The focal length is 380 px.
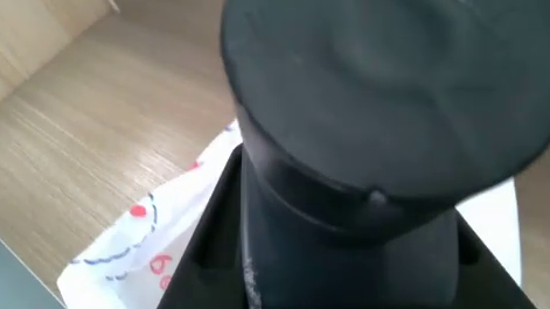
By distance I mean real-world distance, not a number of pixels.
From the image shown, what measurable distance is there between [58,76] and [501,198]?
0.552 meters

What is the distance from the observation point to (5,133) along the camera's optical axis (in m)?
0.492

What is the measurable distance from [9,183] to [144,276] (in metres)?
0.278

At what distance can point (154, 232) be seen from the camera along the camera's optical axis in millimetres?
263

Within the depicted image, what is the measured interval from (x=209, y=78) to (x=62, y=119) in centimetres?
19.3

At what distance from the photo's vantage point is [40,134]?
18.74 inches

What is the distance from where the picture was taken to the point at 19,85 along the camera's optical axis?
0.544 m

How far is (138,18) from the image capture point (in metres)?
0.588

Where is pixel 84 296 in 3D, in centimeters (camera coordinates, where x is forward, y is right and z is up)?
(22.9, -11.5, -8.6)

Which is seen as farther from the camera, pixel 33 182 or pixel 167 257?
pixel 33 182

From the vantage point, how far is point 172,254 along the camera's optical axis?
280 millimetres

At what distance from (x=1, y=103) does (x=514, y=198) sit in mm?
613

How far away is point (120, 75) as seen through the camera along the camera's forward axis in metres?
0.511

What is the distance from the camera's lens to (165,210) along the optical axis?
0.876 ft

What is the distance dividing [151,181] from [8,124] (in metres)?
0.249

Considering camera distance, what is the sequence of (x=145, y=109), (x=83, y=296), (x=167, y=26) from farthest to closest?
1. (x=167, y=26)
2. (x=145, y=109)
3. (x=83, y=296)

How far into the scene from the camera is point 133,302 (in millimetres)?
255

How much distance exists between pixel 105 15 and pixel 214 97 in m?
0.283

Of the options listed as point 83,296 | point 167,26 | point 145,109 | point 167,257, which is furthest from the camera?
point 167,26

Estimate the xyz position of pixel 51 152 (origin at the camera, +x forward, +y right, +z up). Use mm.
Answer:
(454, -262, 2)

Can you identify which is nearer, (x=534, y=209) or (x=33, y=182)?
(x=534, y=209)

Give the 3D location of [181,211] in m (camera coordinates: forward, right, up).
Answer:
(0.274, -0.067, -0.041)

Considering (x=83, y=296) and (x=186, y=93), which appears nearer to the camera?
(x=83, y=296)
